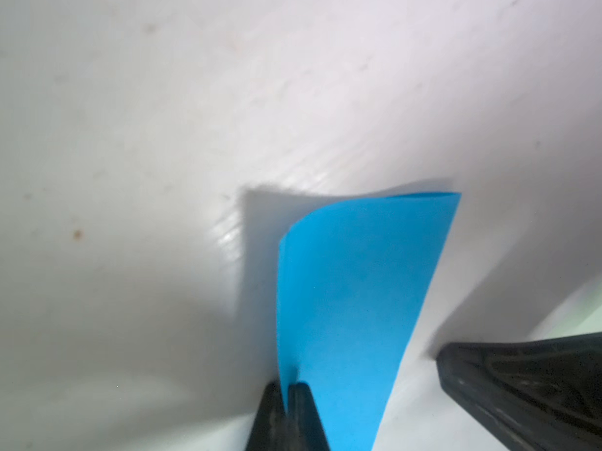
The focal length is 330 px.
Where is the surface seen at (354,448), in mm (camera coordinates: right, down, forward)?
(22, 85, 139)

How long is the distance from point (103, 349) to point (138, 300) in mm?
12

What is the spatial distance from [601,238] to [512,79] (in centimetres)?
13.0

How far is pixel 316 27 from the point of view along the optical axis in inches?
2.03

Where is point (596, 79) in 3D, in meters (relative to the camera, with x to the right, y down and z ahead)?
(0.085, -0.039, 0.095)

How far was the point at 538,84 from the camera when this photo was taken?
84 millimetres

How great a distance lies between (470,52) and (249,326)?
0.248 feet

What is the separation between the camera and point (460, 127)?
7.8 cm

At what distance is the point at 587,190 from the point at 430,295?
0.076 meters

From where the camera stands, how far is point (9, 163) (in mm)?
43

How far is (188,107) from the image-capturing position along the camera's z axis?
0.049 m

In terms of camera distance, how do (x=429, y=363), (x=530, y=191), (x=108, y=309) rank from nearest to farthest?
(x=108, y=309)
(x=530, y=191)
(x=429, y=363)

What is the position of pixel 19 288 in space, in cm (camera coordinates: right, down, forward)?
(-4.5, 0.9, 5.2)

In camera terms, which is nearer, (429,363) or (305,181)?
(305,181)

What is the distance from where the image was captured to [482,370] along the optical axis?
136mm

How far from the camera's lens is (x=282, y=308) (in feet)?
0.267

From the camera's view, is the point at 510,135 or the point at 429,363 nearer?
the point at 510,135

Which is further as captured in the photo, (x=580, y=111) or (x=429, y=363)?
(x=429, y=363)

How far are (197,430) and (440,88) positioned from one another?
10.0 cm

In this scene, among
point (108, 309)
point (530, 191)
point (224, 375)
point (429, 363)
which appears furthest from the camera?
point (429, 363)

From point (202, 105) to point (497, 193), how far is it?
0.293 feet

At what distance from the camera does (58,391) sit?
65mm

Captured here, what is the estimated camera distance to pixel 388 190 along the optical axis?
78mm
